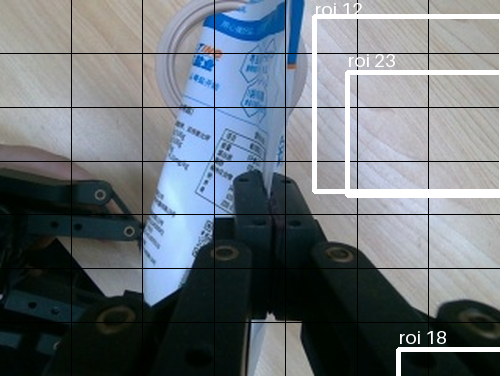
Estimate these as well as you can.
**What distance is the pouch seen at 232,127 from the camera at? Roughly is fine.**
0.14 m

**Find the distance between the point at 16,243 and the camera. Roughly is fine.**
0.15 m

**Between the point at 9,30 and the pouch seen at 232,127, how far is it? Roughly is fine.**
0.24 m

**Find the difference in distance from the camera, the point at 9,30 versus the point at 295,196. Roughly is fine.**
0.16 m

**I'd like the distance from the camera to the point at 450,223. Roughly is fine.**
0.28 m

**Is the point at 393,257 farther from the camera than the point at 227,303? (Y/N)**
Y

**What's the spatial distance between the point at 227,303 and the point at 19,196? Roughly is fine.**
0.13 m

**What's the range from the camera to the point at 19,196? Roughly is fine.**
0.14 m

